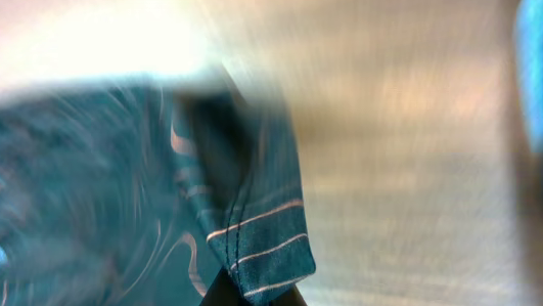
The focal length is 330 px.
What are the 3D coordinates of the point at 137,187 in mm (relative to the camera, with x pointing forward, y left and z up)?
(379, 156, -40)

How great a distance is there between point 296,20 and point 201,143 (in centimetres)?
15.6

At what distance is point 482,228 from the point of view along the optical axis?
269 mm

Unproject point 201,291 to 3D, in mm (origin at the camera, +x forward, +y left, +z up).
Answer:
(342, 72, -142)

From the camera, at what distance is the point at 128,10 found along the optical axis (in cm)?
38.6

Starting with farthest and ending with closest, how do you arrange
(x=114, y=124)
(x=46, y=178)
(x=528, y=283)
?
1. (x=46, y=178)
2. (x=114, y=124)
3. (x=528, y=283)

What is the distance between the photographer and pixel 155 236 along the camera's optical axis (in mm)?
368

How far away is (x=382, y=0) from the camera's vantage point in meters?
0.294

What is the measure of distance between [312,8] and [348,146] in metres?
0.136

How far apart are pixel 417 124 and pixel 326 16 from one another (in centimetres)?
12.8

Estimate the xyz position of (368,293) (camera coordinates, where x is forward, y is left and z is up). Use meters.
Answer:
(0.295, -0.083, -0.120)

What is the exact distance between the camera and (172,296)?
0.355 metres

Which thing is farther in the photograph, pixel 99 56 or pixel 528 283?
pixel 99 56

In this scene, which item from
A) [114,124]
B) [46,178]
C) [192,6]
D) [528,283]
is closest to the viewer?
[528,283]

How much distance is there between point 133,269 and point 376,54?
1.125 feet

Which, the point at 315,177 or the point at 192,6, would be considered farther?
the point at 192,6

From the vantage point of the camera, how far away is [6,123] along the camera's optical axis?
1.470 feet

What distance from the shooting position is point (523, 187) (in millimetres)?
261

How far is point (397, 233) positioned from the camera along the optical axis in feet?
0.947

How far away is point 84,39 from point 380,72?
365 millimetres

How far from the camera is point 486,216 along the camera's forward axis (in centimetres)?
26.9

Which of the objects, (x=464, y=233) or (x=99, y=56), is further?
(x=99, y=56)

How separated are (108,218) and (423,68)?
37.3 centimetres
